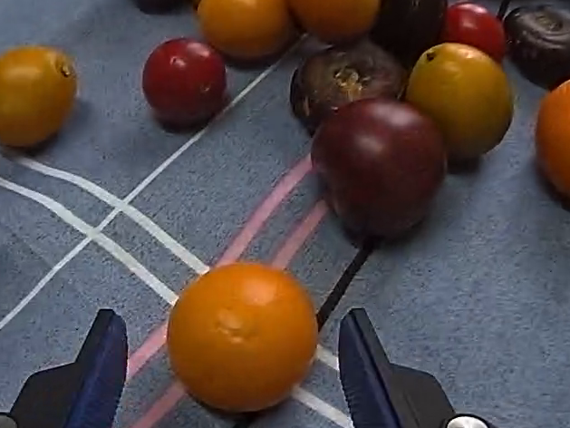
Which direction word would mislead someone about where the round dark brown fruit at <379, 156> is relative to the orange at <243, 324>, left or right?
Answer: Left.
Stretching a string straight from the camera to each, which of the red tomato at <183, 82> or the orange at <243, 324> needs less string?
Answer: The orange.
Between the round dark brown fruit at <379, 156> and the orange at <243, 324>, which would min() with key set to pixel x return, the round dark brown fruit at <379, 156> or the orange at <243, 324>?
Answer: The orange.
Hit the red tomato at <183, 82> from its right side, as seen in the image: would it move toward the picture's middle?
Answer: No.
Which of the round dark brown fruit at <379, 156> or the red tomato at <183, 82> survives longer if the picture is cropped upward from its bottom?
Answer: The red tomato.
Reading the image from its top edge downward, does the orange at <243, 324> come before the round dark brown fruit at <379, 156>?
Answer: No.
